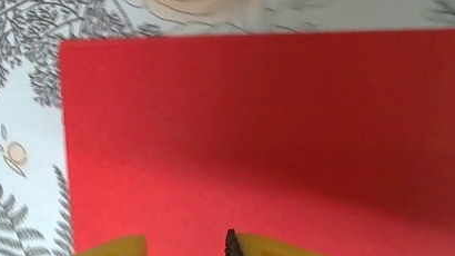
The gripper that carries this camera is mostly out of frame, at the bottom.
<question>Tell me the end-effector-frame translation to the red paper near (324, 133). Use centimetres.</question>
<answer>It needs 3.4 centimetres right, 1.6 centimetres up and 2.3 centimetres forward.</answer>
